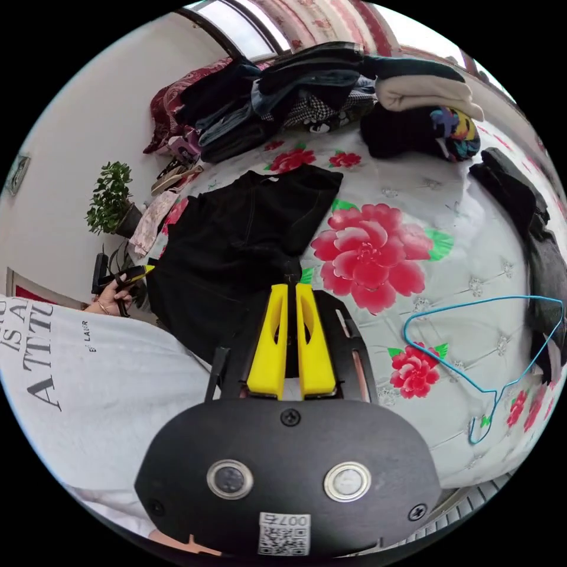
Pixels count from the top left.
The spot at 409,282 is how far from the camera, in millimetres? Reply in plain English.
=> Along the camera's viewing axis, the spot at 409,282 is 205 millimetres out.
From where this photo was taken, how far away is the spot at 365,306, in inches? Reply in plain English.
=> The estimated depth of the spot at 365,306 from the camera is 8.8 inches.
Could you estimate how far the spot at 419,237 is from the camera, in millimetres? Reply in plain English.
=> The distance from the camera to the spot at 419,237 is 214 millimetres.
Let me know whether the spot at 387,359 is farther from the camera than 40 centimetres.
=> no
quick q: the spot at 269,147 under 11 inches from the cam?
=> no
